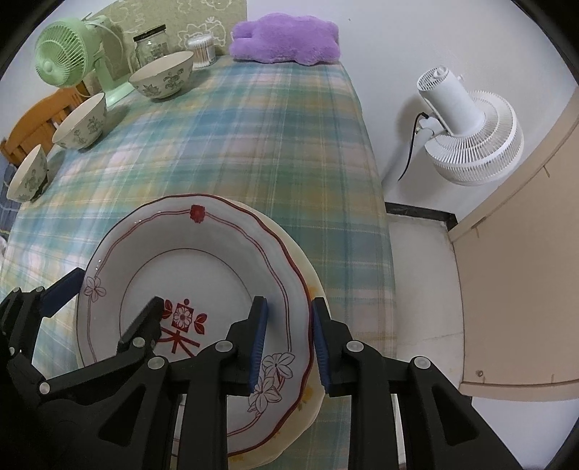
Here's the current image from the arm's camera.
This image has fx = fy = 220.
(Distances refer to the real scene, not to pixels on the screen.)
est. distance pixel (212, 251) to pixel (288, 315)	66 mm.
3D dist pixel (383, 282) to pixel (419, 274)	942 mm.
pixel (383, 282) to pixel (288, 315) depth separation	71 mm.
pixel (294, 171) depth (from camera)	220 mm.
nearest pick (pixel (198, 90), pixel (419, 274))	Pixel (198, 90).
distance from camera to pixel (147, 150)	235 mm.
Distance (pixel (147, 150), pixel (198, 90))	159 mm.
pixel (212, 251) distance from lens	139 mm.
